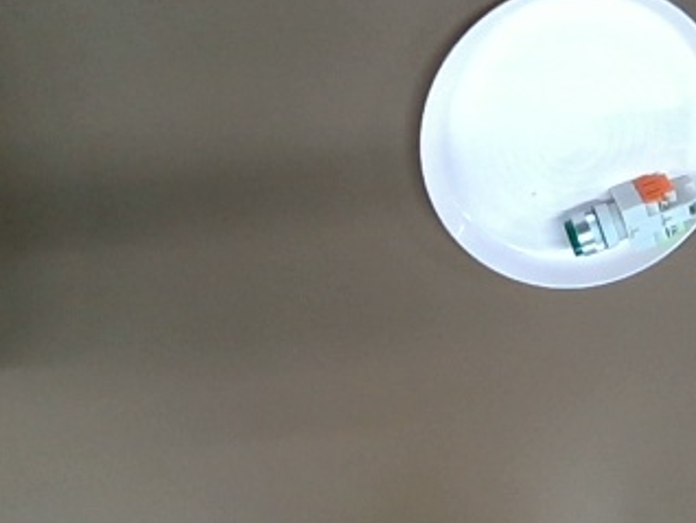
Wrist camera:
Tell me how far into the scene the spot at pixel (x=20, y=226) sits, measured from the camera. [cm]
56
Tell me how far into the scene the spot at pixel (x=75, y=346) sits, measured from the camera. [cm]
59
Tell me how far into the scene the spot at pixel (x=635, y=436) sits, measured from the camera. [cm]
59
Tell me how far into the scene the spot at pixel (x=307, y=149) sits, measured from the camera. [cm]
52
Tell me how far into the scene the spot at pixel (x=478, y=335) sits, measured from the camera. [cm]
56
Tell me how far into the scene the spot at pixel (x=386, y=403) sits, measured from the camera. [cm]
59
